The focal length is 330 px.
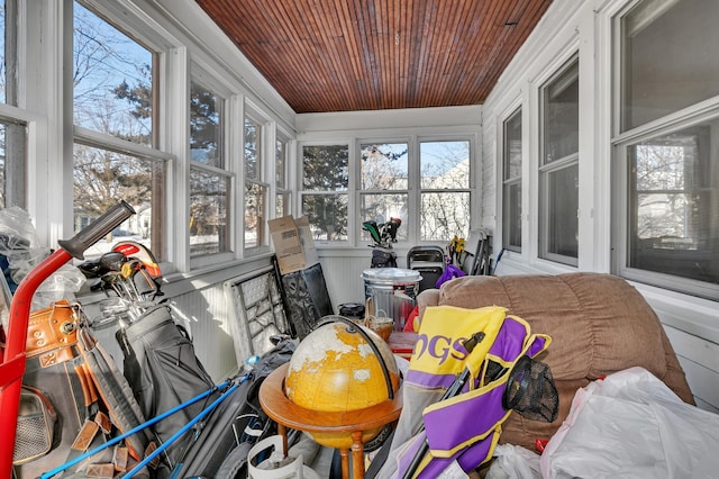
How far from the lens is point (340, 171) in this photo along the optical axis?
4.82m

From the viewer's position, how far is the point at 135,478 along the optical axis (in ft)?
3.89

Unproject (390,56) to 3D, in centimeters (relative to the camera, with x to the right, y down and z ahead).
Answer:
(29, -174, 317)

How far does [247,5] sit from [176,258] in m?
1.88

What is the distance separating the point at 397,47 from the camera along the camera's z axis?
3.00m

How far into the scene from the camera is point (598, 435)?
932mm

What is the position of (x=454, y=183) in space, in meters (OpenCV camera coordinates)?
(1.32, -0.77, 4.63)

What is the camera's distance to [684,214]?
142cm

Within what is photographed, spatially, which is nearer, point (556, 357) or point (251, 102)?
point (556, 357)

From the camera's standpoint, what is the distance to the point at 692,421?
0.92 meters

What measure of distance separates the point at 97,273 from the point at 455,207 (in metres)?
4.12

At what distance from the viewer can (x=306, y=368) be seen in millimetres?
1106

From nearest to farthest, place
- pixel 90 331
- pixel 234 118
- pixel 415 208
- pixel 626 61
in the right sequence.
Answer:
pixel 90 331 < pixel 626 61 < pixel 234 118 < pixel 415 208

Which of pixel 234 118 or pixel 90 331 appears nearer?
pixel 90 331

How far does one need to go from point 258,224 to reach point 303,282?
0.87 metres

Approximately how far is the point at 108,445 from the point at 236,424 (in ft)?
1.59

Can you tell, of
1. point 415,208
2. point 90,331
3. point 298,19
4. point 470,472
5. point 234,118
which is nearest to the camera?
point 470,472

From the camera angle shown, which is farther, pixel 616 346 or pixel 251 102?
pixel 251 102

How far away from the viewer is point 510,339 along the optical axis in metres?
0.96

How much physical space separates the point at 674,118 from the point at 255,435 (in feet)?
7.38

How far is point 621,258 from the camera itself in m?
1.83

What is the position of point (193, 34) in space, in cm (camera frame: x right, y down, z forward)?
(-120, -148, 240)

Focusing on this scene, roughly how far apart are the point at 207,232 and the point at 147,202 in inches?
25.4
